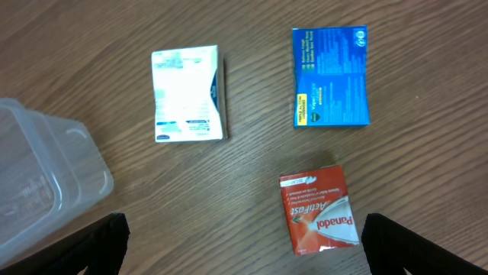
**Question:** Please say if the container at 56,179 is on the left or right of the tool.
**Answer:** left

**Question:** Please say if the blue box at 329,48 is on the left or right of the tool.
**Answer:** right

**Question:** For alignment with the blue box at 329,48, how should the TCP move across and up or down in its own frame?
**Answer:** right by 97mm / up by 46mm

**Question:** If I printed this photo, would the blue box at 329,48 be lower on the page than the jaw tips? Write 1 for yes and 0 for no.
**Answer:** 0

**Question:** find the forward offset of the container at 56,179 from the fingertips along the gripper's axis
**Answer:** around 120mm

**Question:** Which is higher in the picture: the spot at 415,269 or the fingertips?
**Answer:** the fingertips

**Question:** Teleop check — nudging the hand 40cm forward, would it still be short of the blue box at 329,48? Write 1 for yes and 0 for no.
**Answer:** 0

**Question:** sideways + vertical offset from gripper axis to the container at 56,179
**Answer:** left by 176mm / down by 62mm

